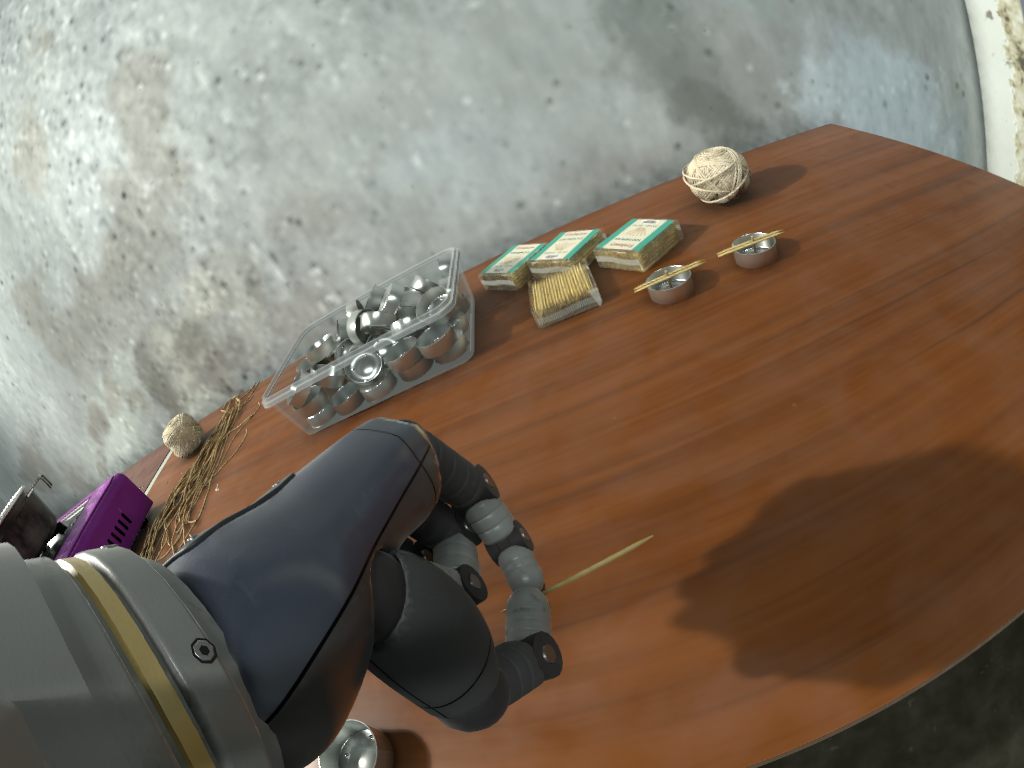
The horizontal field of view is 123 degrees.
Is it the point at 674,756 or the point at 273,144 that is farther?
the point at 273,144

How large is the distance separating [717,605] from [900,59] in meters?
0.878

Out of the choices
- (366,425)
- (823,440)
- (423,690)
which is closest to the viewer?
(423,690)

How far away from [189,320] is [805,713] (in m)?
0.869

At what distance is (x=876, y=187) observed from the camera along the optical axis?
0.347 metres

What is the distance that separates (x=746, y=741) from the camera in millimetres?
125

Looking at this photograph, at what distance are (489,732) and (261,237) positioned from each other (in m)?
0.665

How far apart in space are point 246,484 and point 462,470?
16.20 inches

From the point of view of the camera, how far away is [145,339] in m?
0.670

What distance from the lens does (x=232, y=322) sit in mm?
672

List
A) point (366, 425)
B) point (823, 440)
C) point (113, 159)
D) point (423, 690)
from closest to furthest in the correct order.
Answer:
point (423, 690) < point (366, 425) < point (823, 440) < point (113, 159)

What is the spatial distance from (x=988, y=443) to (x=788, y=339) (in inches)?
5.71

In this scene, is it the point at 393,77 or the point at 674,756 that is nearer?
the point at 674,756

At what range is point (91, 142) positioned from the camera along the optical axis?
46.7cm

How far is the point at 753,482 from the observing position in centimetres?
21.1

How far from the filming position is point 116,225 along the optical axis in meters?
0.551

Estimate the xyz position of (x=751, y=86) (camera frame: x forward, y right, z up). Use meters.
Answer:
(0.517, 0.334, 0.415)

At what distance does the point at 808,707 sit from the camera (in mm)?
123

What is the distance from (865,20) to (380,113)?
0.749 m

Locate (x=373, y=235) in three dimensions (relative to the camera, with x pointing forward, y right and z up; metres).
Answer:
(0.620, -0.192, 0.205)

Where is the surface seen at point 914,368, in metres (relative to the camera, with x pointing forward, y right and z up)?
(0.202, 0.227, 0.009)

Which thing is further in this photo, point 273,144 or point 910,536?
point 273,144

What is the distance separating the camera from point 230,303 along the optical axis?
2.145ft
